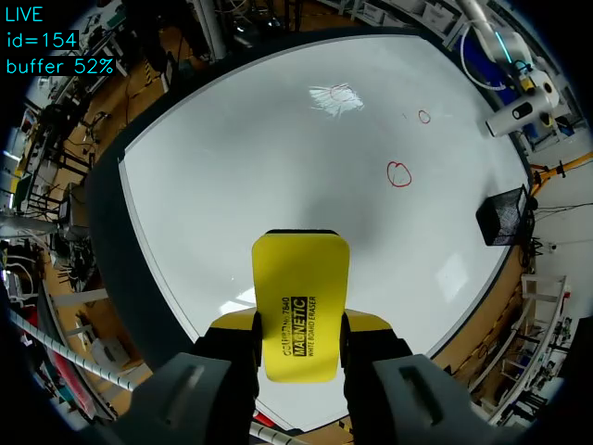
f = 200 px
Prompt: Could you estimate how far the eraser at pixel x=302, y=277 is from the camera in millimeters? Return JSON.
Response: {"result_mm": 93}

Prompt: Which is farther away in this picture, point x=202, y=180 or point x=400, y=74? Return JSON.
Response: {"result": "point x=400, y=74"}

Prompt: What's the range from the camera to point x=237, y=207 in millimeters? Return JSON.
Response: {"result_mm": 224}

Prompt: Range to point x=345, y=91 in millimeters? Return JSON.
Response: {"result_mm": 249}

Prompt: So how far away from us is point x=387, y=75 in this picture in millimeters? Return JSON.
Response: {"result_mm": 259}

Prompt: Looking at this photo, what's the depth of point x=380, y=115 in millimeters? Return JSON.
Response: {"result_mm": 246}

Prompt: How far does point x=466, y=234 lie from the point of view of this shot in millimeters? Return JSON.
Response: {"result_mm": 232}

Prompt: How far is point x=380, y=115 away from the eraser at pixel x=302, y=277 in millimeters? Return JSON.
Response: {"result_mm": 276}

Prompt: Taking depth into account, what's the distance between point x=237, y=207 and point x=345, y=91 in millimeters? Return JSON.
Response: {"result_mm": 242}

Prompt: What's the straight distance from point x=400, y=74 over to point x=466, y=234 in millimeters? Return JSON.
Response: {"result_mm": 325}

